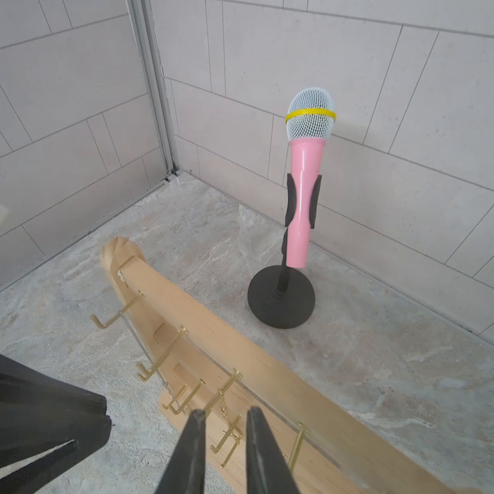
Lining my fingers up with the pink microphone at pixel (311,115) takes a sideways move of 8.6 centimetres right.
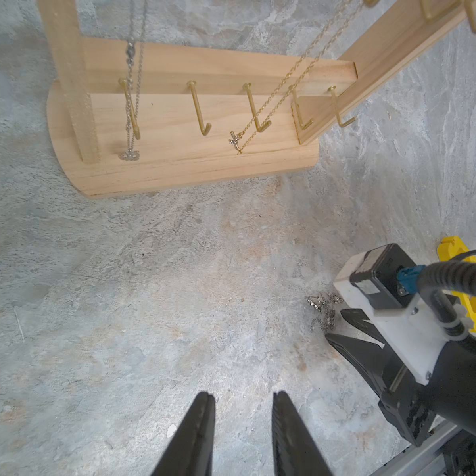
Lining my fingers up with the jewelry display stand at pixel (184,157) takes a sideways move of 5.1 centimetres left.
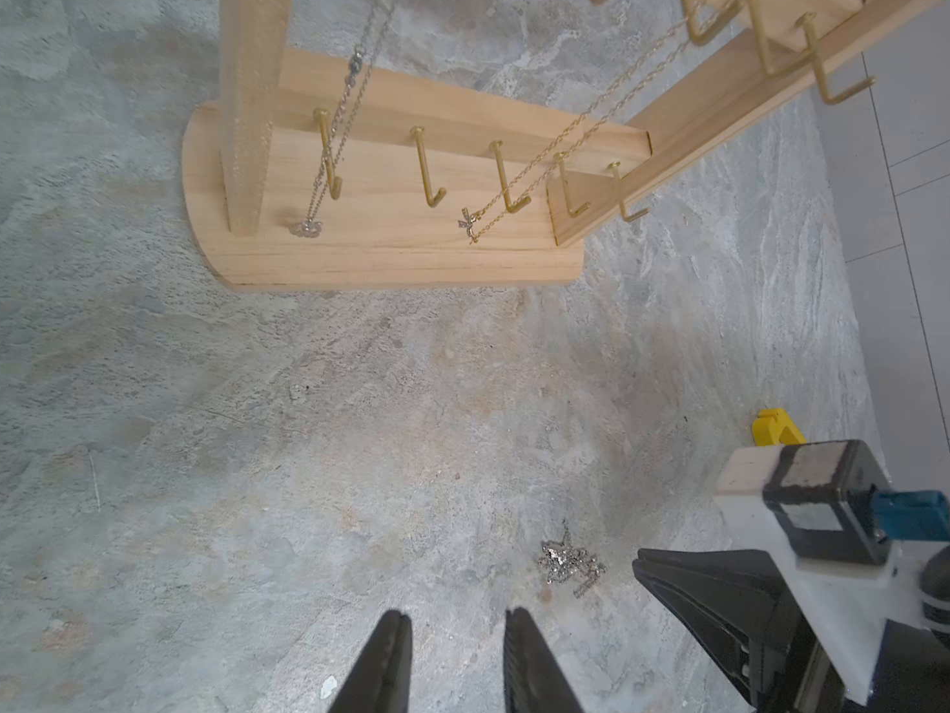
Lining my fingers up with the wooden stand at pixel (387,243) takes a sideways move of 4.0 centimetres left.
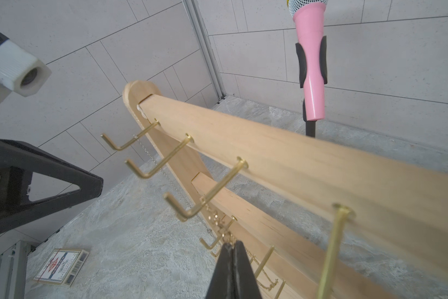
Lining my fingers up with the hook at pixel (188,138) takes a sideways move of 2.7 centimetres left.
